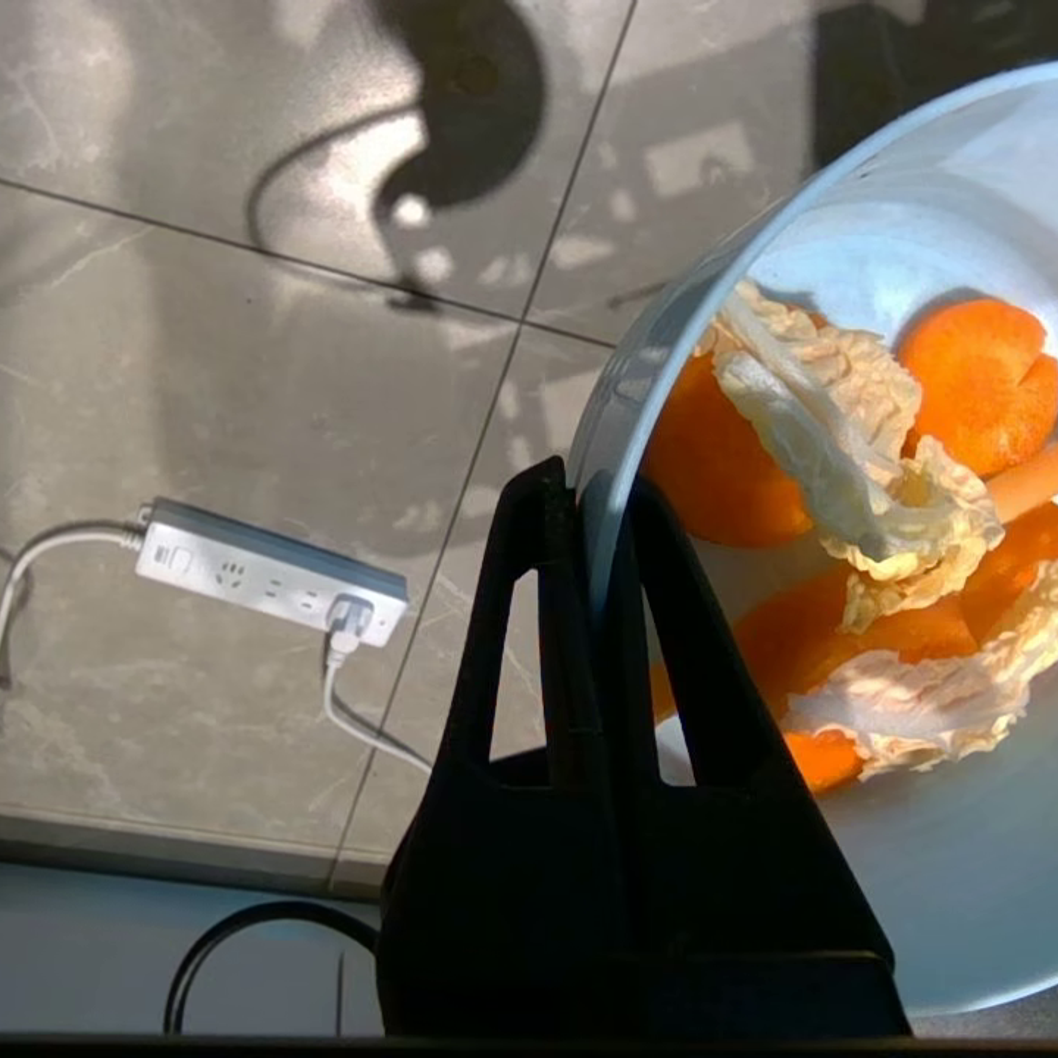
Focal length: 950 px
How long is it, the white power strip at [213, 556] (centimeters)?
21.0 cm
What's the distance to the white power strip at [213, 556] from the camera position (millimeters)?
734 mm
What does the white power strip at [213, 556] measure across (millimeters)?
62 mm
